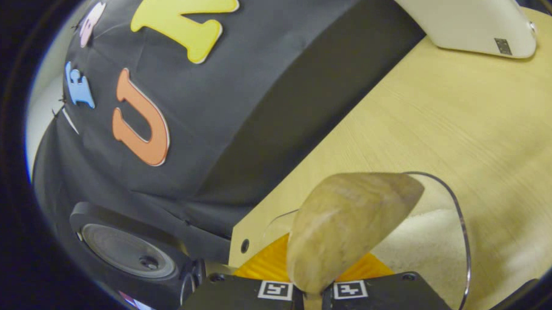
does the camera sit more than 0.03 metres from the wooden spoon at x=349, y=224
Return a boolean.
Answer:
true
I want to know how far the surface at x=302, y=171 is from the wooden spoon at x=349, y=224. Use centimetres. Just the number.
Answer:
45
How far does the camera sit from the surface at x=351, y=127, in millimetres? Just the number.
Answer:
426
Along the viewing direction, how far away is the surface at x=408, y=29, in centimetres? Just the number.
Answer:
29
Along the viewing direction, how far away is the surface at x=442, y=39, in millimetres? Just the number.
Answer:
210
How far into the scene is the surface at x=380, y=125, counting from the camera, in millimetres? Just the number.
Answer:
344
